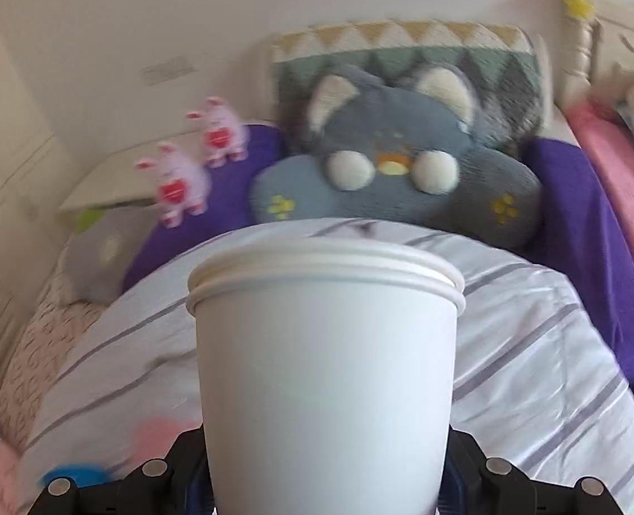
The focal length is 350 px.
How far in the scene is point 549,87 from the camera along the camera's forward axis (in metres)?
0.626

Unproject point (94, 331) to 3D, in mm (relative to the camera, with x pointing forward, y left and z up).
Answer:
(312, 241, -70)

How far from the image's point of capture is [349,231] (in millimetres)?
320

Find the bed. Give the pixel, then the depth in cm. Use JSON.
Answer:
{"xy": [544, 356], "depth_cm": 19.5}

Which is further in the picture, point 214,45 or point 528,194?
point 214,45

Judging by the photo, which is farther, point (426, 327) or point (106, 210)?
point (106, 210)

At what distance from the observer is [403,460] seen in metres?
0.061

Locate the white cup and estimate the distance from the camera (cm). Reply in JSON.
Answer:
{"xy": [325, 435], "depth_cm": 6.0}

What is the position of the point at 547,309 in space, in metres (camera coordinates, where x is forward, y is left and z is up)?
(0.219, -0.175, -0.033)

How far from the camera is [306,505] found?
0.188 feet

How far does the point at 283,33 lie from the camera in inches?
33.20

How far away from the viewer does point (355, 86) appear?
2.301 feet

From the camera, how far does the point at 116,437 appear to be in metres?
0.222

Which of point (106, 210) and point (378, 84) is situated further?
point (106, 210)

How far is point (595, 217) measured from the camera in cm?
44.8

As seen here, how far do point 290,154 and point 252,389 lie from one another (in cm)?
88.0

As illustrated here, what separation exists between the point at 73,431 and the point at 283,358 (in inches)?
12.06

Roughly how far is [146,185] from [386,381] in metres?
1.237

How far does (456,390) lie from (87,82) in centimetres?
176.8
